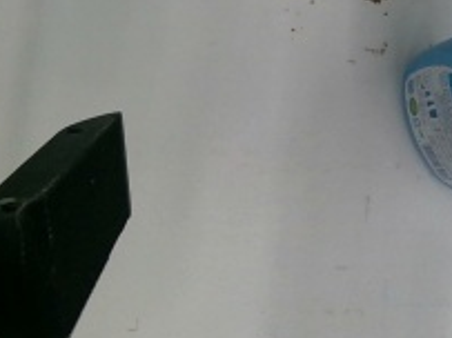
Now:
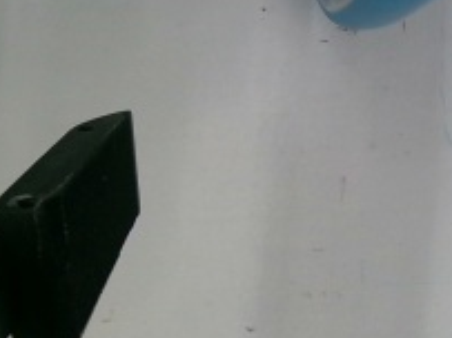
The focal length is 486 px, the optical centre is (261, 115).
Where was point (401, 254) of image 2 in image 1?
[425, 275]
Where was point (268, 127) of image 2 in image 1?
[294, 145]
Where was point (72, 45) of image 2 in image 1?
[107, 61]
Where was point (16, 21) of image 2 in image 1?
[56, 37]
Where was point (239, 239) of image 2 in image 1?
[263, 254]
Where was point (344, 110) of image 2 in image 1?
[369, 129]
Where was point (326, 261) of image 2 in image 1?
[349, 279]
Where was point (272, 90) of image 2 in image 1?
[299, 108]
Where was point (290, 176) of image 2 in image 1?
[315, 194]
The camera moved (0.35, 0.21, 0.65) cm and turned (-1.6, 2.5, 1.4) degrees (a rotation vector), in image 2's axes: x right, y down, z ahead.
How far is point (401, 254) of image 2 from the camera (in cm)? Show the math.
Same point in image 1: (425, 275)
Lens distortion: small
With the camera's turn undone = (425, 275) rotated by (1.6, -2.5, -1.4) degrees = (404, 254)
Disparity in x = 404 - 401 = 3 px, too small to triangulate
Depth ≈ 29.5 cm
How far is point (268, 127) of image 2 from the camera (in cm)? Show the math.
Same point in image 1: (294, 145)
Lens distortion: small
With the camera's turn undone = (294, 145) rotated by (1.6, -2.5, -1.4) degrees = (273, 131)
Disparity in x = 273 - 268 = 5 px, too small to triangulate
Depth ≈ 29.1 cm
